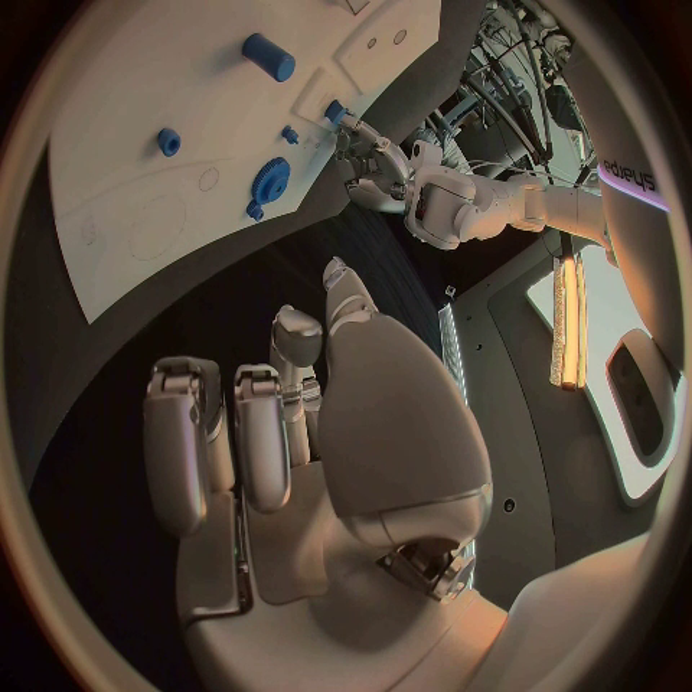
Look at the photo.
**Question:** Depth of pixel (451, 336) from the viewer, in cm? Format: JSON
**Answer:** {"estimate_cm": 214.7}

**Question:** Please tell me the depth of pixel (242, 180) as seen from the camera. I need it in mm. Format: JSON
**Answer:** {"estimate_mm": 183}

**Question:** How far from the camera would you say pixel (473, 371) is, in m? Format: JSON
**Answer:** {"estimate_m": 1.658}

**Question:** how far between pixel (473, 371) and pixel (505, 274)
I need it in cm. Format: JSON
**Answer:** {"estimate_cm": 133.2}

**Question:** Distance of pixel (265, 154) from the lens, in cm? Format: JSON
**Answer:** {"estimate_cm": 17.9}

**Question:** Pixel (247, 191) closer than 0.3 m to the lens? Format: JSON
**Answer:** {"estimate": true}

